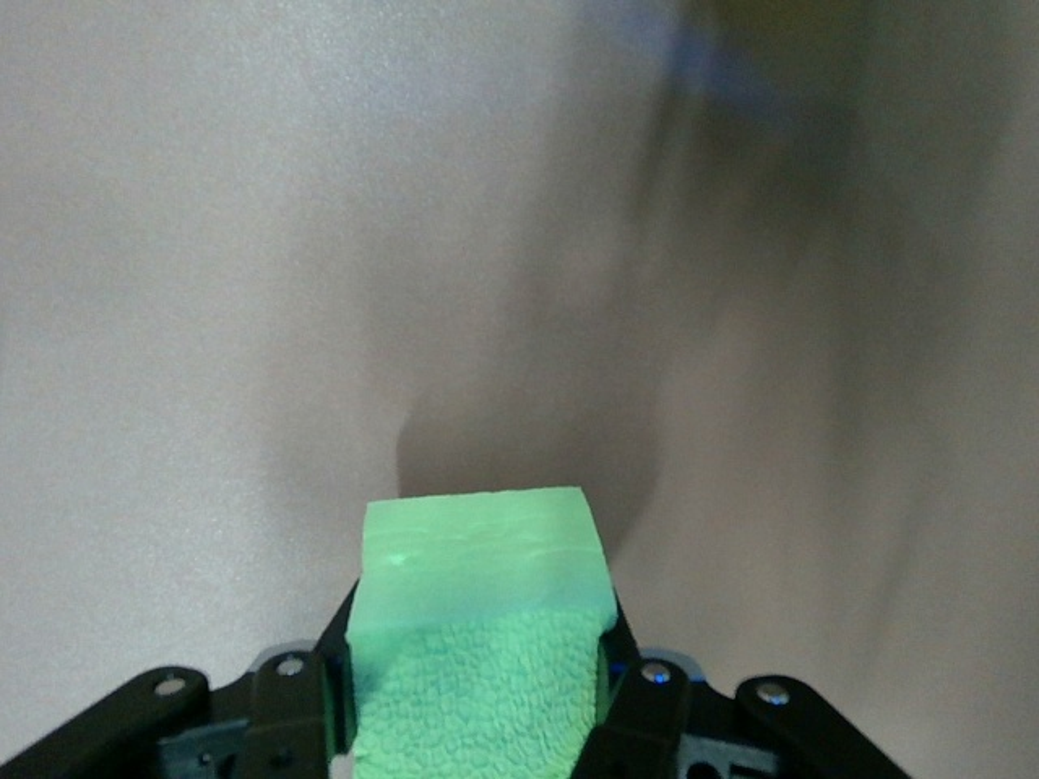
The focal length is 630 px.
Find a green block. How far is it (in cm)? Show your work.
Location: (484, 604)
Edges: (348, 633), (601, 633)
Size in the image = 601 − 348 = 253 px
Physical size ≈ 5.2 cm
Depth = focal length × physical size ÷ size in the image = 630 × 5.2 ÷ 253 = 12.9 cm
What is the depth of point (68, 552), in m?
0.18
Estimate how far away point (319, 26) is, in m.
0.17
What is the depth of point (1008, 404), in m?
0.23
